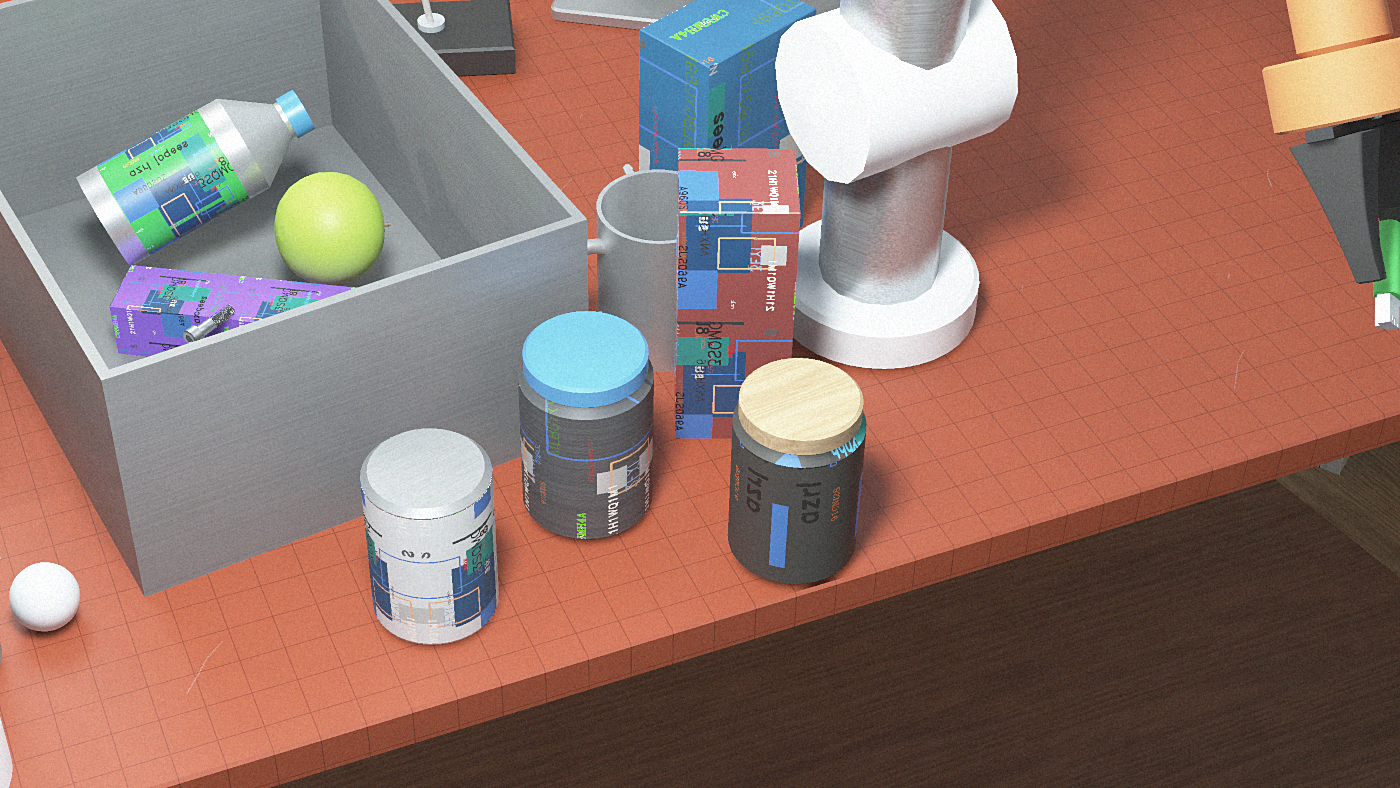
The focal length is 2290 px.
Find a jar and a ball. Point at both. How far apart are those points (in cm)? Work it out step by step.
Jar: at (796, 470), depth ≈ 130.7 cm
Ball: at (44, 596), depth ≈ 130.9 cm
Gap in the image plane ≈ 43.6 cm
Depth gap = 130.9 - 130.7 = 0.2 cm
Total distance = √(gap in the image plane² + depth gap²) = √(43.6² + 0.2²) = 43.6 cm
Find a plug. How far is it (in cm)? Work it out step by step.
Position in the image: (1392, 282)
Edges: (1386, 220), (1386, 329)
Size in the image = 329 - 220 = 109 px
True size ≈ 5.5 cm
Distance = focal length × true size / size in the image = 2290 × 5.5 / 109 = 115.6 cm
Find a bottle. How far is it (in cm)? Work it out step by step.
Position in the image: (192, 171)
Edges: (101, 222), (304, 108)
Size in the image = √((304 - 101)² + (222 - 108)²) = 233 px
True size ≈ 15.3 cm
Distance = focal length × true size / size in the image = 2290 × 15.3 / 233 = 150.4 cm
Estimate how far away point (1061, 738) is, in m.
2.40
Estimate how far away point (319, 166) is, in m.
1.68
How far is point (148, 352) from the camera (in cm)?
151.3
